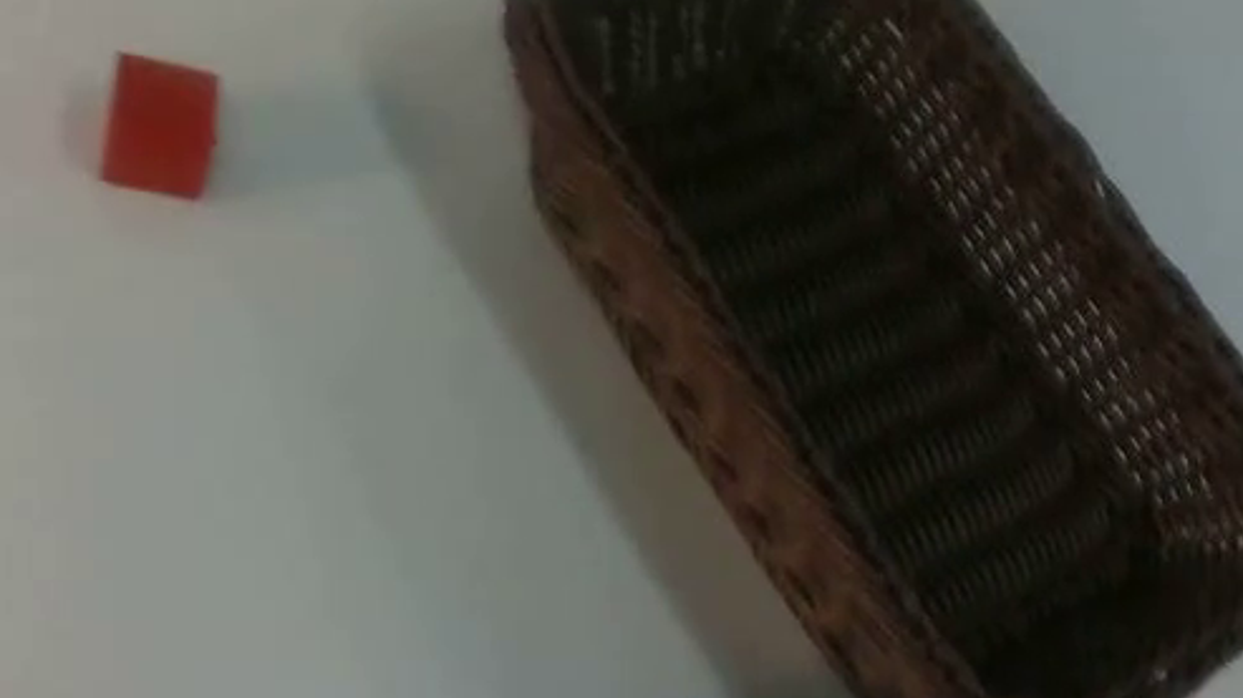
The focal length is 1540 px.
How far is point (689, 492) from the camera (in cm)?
49.3
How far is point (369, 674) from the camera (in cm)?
42.4
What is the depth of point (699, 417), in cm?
47.0
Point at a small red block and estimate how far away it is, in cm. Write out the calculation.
Pixel: (162, 102)
Endpoints: (152, 189), (172, 65)
Size in the image = √((172 − 152)² + (189 − 65)²) = 126 px
Actual size ≈ 3.6 cm
Depth = focal length × actual size ÷ size in the image = 1540 × 3.6 ÷ 126 = 44.0 cm
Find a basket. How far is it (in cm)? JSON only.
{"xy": [997, 459], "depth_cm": 53.5}
